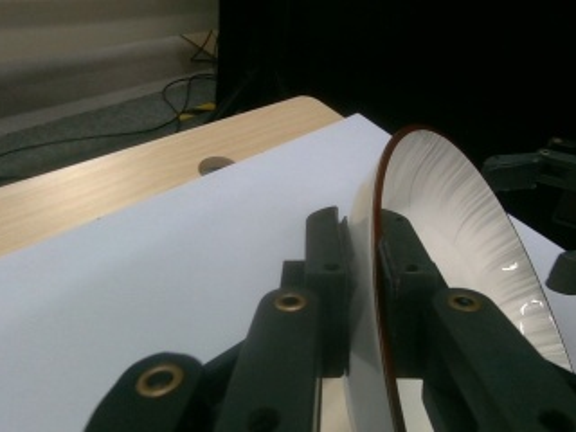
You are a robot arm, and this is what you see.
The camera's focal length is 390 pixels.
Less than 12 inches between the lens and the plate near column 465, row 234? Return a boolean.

True

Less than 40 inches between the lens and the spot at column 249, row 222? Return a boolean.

True

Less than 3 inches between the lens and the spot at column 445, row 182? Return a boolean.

False

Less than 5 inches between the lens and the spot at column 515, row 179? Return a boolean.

False

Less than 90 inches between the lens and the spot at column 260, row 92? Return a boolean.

True

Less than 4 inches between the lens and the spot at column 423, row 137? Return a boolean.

False

